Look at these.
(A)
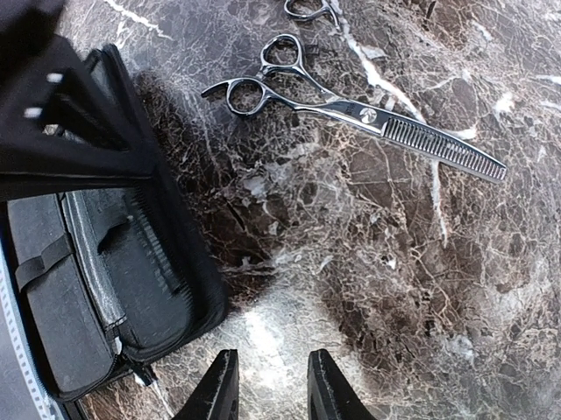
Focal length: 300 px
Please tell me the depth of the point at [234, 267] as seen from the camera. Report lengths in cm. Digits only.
15.5

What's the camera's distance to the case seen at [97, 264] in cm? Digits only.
17.9

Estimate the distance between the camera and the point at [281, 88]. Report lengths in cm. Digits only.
15.6

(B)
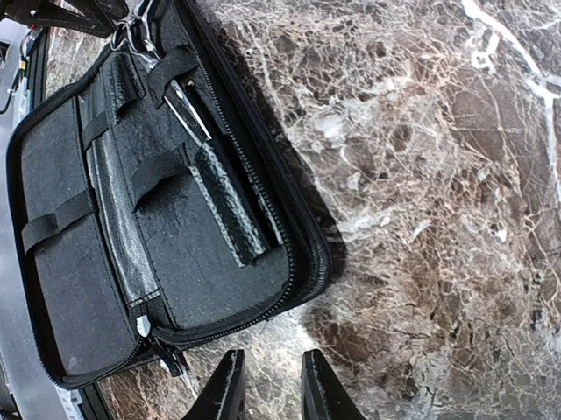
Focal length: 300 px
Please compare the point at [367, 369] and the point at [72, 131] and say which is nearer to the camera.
point at [367, 369]

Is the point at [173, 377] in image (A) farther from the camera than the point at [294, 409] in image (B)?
Yes.

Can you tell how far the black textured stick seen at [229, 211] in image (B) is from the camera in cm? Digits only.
12.0

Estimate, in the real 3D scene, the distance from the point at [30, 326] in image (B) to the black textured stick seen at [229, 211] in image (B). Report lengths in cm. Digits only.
34.6

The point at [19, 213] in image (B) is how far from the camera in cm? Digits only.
17.5

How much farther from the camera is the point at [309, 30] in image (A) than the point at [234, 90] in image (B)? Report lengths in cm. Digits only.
2.7

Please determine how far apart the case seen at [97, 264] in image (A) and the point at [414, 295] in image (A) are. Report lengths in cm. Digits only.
19.3

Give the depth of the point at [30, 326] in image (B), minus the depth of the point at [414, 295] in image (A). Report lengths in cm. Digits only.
14.4

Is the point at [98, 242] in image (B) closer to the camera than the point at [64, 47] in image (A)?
No.

